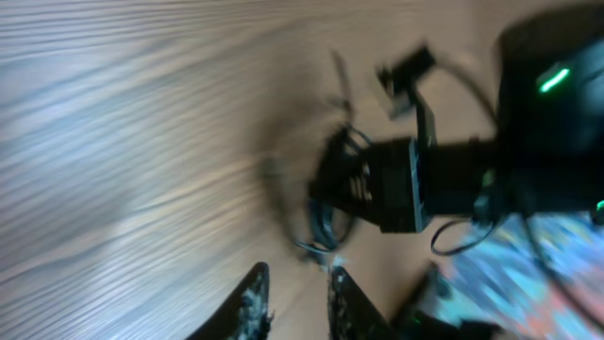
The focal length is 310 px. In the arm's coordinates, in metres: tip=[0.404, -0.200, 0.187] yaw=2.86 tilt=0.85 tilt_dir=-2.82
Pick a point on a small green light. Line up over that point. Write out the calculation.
Small green light: pixel (564, 71)
Where the gripper would land: (129, 209)
Error right in the picture ≈ 0.120 m
Error up in the picture ≈ 0.079 m
Picture right, in the arm's axes = (cos(yaw), sin(yaw)) = (cos(2.86), sin(2.86)) = (-0.961, 0.278)
Picture up, in the arm's axes = (-sin(yaw), cos(yaw)) = (-0.278, -0.961)
Move = error right × picture right + error up × picture up = 0.120 × (-0.961, 0.278) + 0.079 × (-0.278, -0.961) = (-0.137, -0.043) m
New position = tip + move = (0.404, -0.200) + (-0.137, -0.043) = (0.267, -0.243) m
Length of the move = √((-0.137)² + (-0.043)²) = 0.144 m
Lined up already (within 0.02 m)? 0.144 ≥ 0.02, so no
